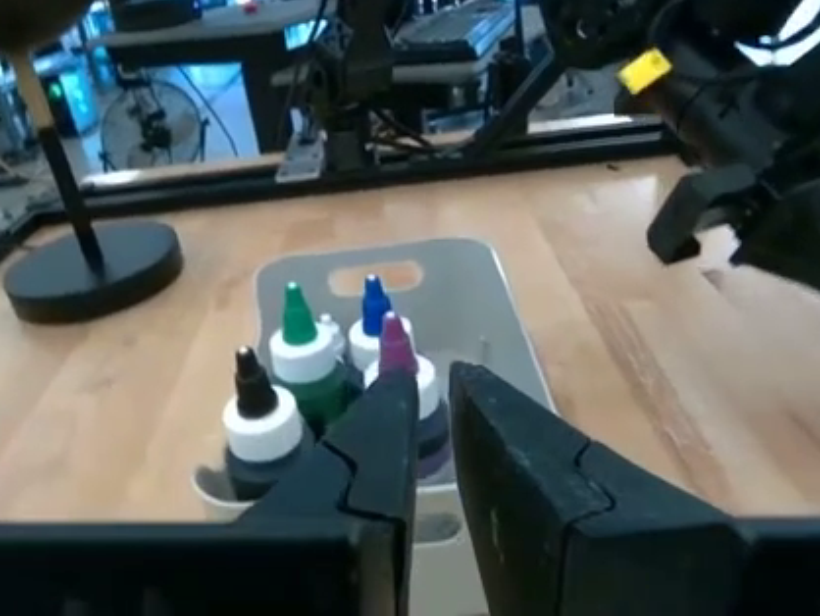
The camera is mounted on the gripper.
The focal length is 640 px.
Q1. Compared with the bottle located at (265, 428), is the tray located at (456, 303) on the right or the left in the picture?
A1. right

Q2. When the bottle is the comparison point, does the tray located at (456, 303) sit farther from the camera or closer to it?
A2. farther

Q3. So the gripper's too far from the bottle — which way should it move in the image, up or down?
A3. down

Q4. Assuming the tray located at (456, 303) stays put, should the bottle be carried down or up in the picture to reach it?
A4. up

